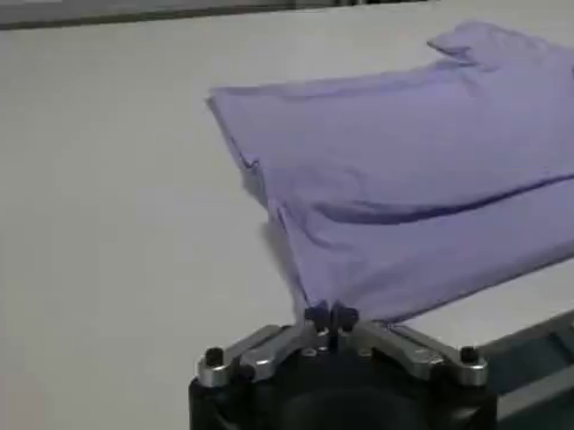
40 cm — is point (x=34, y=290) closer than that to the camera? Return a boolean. True
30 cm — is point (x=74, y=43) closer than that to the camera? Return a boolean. False
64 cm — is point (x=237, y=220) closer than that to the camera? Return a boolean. True
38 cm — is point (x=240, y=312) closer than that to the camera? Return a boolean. True
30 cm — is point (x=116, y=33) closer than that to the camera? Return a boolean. False
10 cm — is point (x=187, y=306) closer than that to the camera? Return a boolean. False
